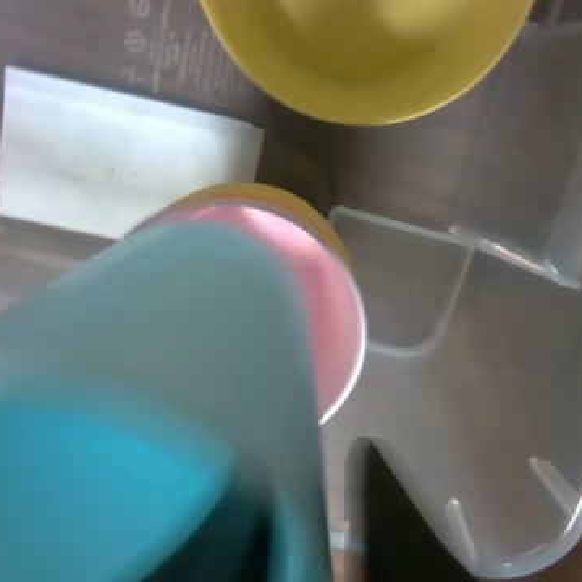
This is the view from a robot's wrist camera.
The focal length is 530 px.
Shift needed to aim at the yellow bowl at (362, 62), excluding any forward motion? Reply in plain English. Shift it 1.9 cm to the right and 6.7 cm up.
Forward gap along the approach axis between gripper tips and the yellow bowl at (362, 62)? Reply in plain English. Approx. 15.8 cm.
